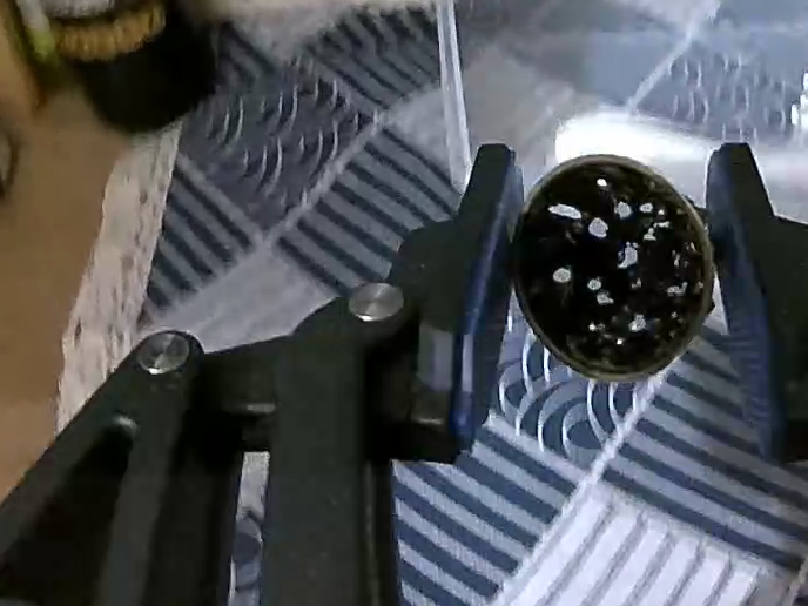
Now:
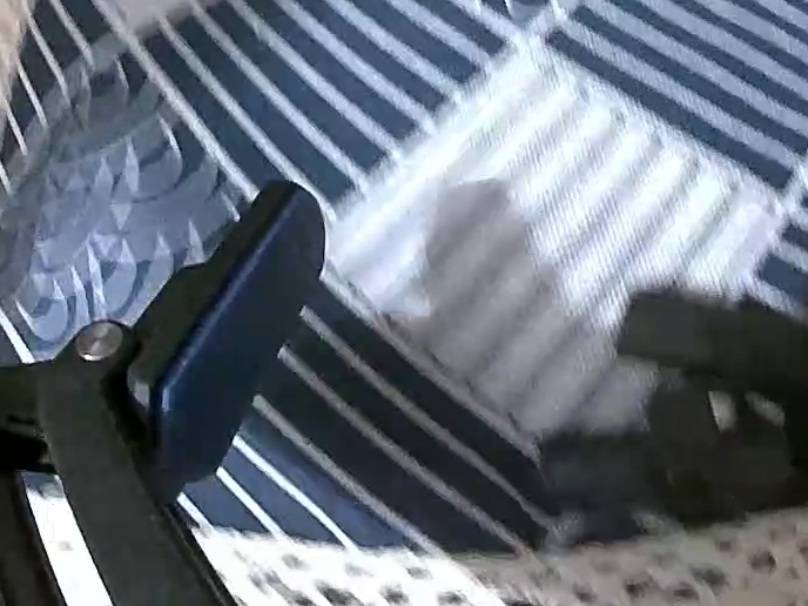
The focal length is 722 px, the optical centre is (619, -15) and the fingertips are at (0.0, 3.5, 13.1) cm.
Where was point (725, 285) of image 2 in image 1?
out of view
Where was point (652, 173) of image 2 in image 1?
[697, 577]
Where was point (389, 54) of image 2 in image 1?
[480, 500]
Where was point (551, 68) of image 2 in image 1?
[612, 503]
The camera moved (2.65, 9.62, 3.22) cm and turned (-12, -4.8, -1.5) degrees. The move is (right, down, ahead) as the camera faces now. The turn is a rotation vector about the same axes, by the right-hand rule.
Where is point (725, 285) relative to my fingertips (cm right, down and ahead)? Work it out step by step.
Same point in image 1: out of view, so can't triangulate
Depth ≈ 14.0 cm
Right of the camera ≈ 2.2 cm
Down from the camera ≈ 6.3 cm
From the fingertips = (right, down, depth) - fingertips = (2.2, 6.3, 14.0) - (0.0, 3.5, 13.1) = (2.2, 2.8, 0.9) cm
If I closed now, would that point be between the fingertips? no
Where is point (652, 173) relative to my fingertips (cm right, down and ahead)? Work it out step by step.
Same point in image 1: (697, 577)
Lens distortion: too large to triangulate
Depth ≈ 15.7 cm
Right of the camera = (x - centre x) * depth / focal length = (652 - 619) * 15.7 / 722 = 0.7 cm
Down from the camera = (y - centre y) * depth / focal length = (173 - (-15)) * 15.7 / 722 = 4.1 cm
From the fingertips = (right, down, depth) - fingertips = (0.7, 4.1, 15.7) - (0.0, 3.5, 13.1) = (0.7, 0.6, 2.6) cm
If I closed now, would that point be between the fingertips? no
